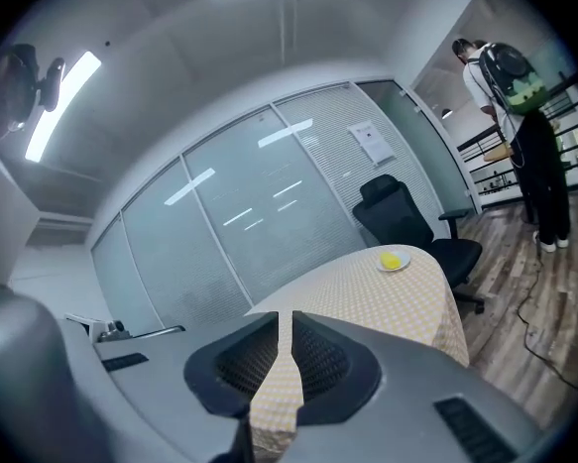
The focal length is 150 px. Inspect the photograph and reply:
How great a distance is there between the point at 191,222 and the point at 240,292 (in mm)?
747

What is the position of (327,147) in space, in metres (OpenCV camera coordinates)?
(0.349, -0.760, 1.245)

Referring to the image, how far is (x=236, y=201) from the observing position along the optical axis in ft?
3.946

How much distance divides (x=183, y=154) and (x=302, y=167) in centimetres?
119.3

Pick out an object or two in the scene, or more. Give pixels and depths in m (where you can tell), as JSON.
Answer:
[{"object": "backpack", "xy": [515, 77]}, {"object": "plate", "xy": [404, 259], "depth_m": 0.447}]

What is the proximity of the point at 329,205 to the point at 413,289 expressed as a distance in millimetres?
976

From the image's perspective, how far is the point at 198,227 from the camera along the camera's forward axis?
1.178 meters

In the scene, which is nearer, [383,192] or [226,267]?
[383,192]

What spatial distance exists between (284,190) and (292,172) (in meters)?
0.185

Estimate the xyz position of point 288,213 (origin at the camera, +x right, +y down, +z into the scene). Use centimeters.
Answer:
(-0.8, -14.4, 119.8)

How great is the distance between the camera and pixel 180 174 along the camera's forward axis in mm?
1220

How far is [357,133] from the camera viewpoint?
49.22 inches

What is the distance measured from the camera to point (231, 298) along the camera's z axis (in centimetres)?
112.9

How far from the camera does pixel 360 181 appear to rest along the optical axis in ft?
4.005

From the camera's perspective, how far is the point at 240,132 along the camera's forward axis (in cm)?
126.0

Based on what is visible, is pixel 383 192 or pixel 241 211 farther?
pixel 241 211

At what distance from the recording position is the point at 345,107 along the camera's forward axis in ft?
4.212
